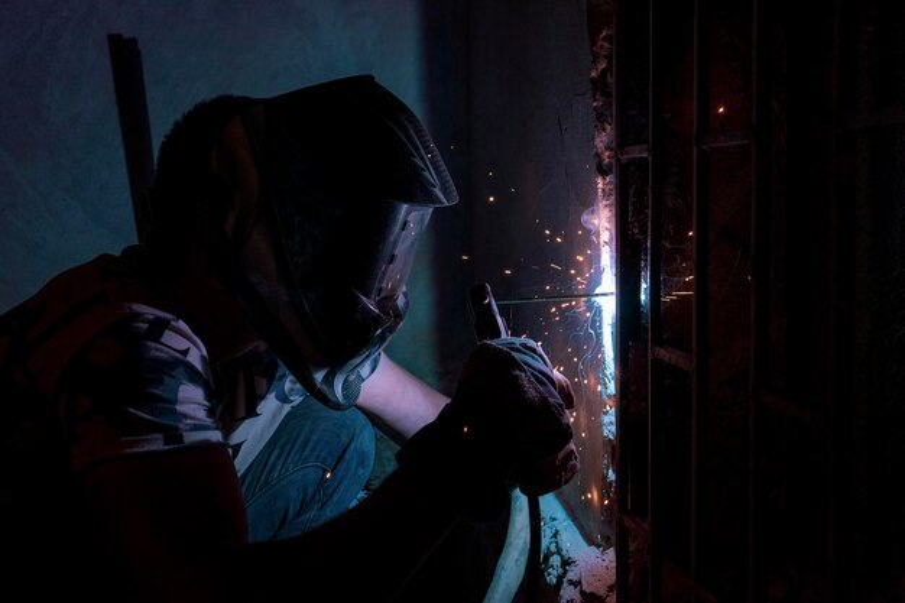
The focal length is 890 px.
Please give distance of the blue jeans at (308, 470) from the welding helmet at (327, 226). 40.6 cm
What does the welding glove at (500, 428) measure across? 15.1 cm
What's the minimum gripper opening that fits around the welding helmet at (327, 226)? 22.4 cm
